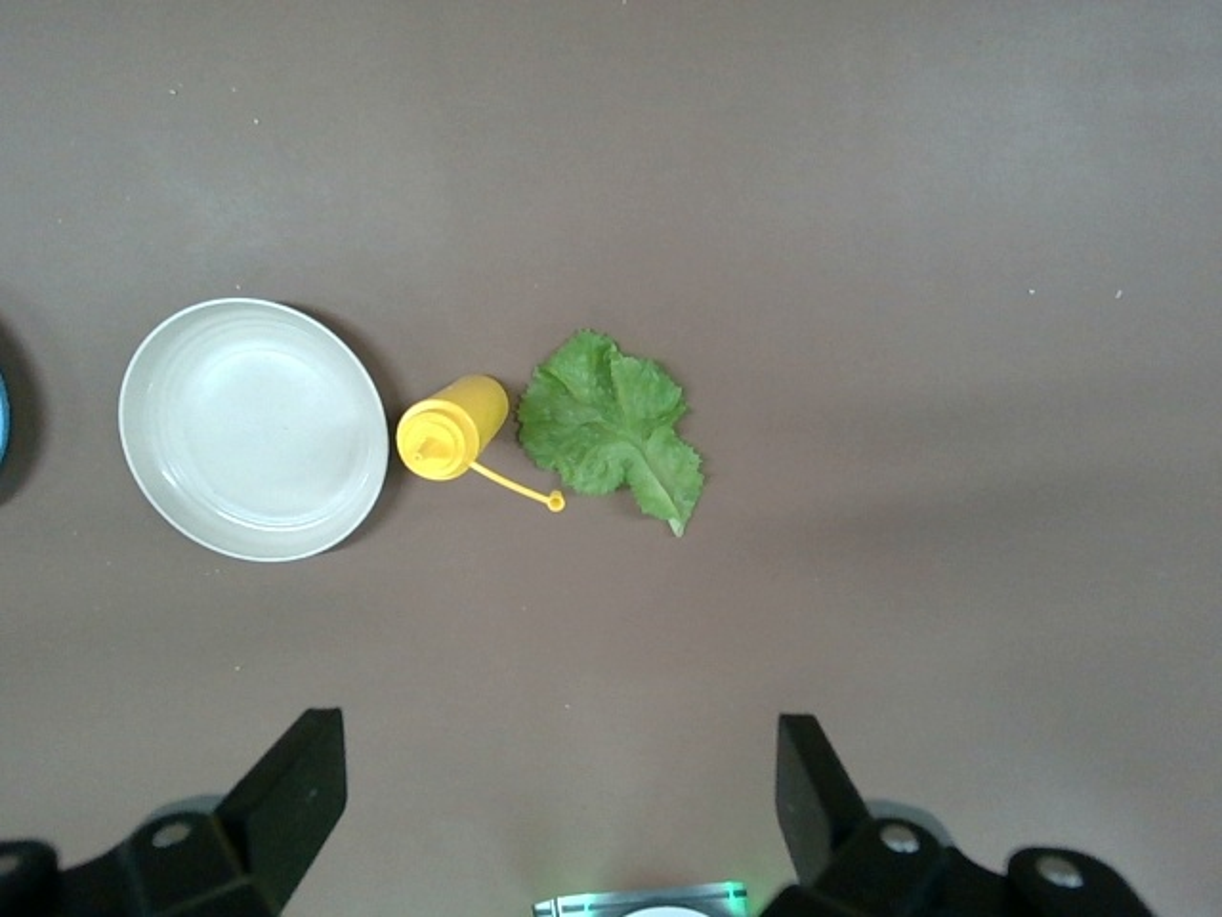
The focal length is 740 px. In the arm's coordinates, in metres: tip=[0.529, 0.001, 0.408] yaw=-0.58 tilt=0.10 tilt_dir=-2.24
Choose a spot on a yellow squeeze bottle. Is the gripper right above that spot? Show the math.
Yellow squeeze bottle: at (447, 428)
Going straight down, the gripper lands at: (600, 427)
Offset right in the picture ≈ -0.082 m
Offset up in the picture ≈ 0.024 m
Picture right, in the arm's axes = (cos(yaw), sin(yaw)) = (cos(-0.58), sin(-0.58)) = (0.836, -0.548)
Picture up, in the arm's axes = (-sin(yaw), cos(yaw)) = (0.548, 0.836)
Move = offset right × picture right + offset up × picture up = -0.082 × (0.836, -0.548) + 0.024 × (0.548, 0.836) = (-0.055, 0.065) m
New position = tip + move = (0.529, 0.001) + (-0.055, 0.065) = (0.474, 0.066) m
Length of the move = √((-0.055)² + 0.065²) = 0.085 m
Lined up (within 0.02 m)? 0.085 ≥ 0.02, so no
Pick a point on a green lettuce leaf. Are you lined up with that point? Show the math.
Green lettuce leaf: at (600, 409)
Going straight down, the gripper lands at: (600, 427)
Offset right in the picture ≈ 0.001 m
Offset up in the picture ≈ 0.014 m
Picture right, in the arm's axes = (cos(yaw), sin(yaw)) = (cos(-0.58), sin(-0.58)) = (0.836, -0.548)
Picture up, in the arm's axes = (-sin(yaw), cos(yaw)) = (0.548, 0.836)
Move = offset right × picture right + offset up × picture up = 0.001 × (0.836, -0.548) + 0.014 × (0.548, 0.836) = (0.009, 0.011) m
New position = tip + move = (0.529, 0.001) + (0.009, 0.011) = (0.538, 0.012) m
Length of the move = √(0.009² + 0.011²) = 0.014 m
Lined up (within 0.02 m)? 0.014 < 0.02, so yes
